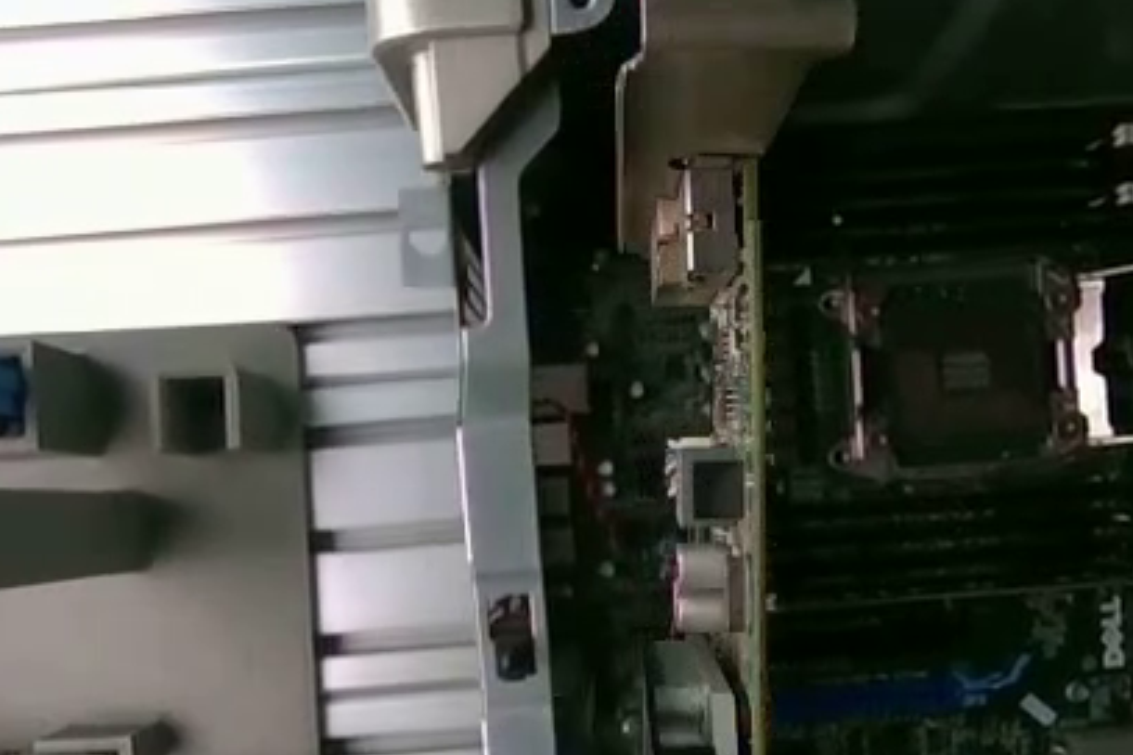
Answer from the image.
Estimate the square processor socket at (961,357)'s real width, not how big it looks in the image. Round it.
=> About 8 cm
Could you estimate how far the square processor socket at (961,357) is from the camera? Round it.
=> About 40 cm
